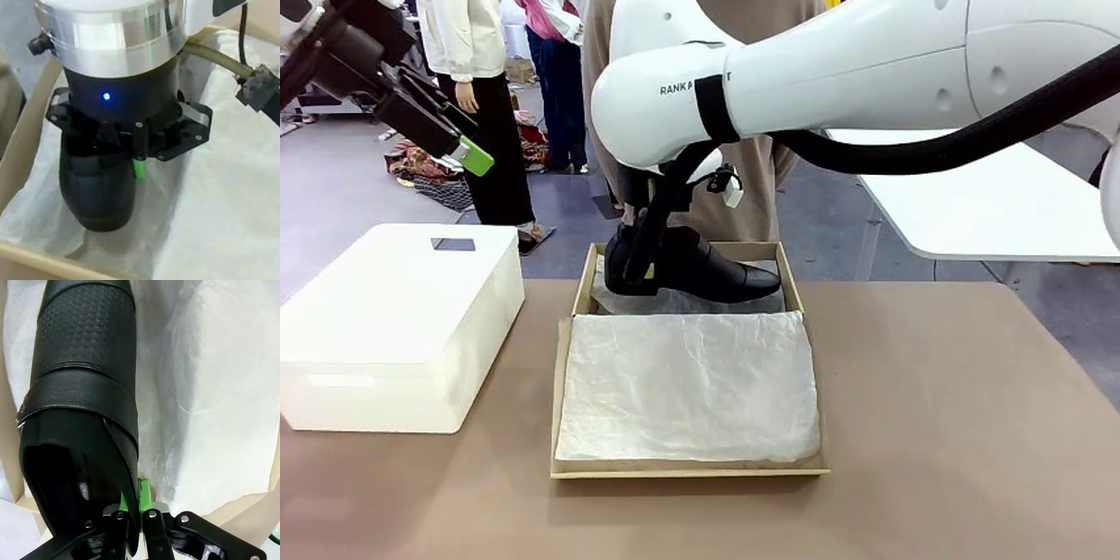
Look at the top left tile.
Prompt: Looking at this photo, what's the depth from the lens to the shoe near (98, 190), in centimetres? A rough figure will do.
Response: 37 cm

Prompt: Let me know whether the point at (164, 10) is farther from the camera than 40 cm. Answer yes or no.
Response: no

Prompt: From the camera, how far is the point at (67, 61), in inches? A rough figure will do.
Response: 10 in

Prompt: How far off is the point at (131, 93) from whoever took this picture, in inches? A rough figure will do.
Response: 10 in

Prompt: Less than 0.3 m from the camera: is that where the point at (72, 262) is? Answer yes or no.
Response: no

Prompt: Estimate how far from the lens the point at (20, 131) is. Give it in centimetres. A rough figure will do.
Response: 52 cm

